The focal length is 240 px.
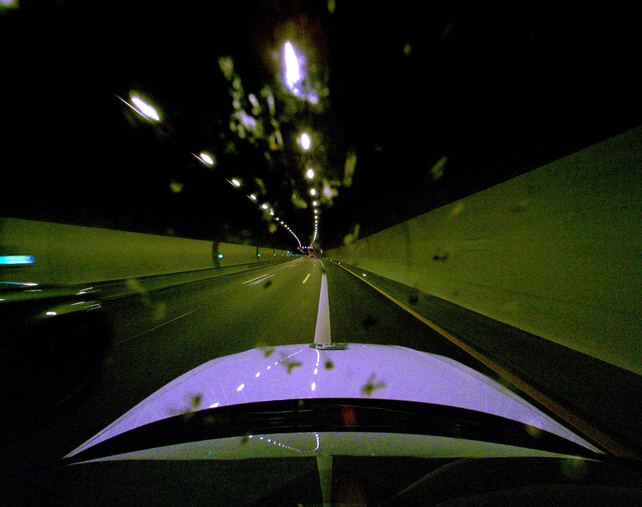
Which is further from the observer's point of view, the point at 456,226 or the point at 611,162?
the point at 456,226

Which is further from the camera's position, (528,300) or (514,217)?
(514,217)

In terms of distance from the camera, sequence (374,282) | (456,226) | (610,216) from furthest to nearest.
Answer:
(374,282)
(456,226)
(610,216)

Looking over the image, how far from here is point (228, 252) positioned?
32423mm

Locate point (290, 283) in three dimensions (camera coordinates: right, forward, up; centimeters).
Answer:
(-185, 1282, -164)

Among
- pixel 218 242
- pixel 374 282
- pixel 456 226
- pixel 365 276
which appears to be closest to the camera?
pixel 456 226

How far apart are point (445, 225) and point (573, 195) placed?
399 centimetres

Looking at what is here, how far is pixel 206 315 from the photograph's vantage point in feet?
19.9

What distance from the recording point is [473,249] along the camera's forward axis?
6.52 metres

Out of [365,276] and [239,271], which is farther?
[239,271]

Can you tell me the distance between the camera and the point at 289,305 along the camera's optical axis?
23.5 ft

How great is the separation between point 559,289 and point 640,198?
5.49 ft

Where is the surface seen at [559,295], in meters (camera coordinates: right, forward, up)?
(3.98, 4.08, -0.73)

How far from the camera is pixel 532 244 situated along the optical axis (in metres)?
4.65

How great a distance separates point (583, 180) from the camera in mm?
3590

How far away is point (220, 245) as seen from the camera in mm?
29730

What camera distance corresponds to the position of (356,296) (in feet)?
28.7

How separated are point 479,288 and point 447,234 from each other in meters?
2.21

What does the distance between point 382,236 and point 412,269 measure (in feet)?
17.7

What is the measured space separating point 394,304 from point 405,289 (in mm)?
3214

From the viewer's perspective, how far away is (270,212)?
34.7 meters

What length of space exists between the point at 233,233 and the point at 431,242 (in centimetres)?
2834

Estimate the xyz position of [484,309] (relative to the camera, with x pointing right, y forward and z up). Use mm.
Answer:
(3828, 5774, -1369)
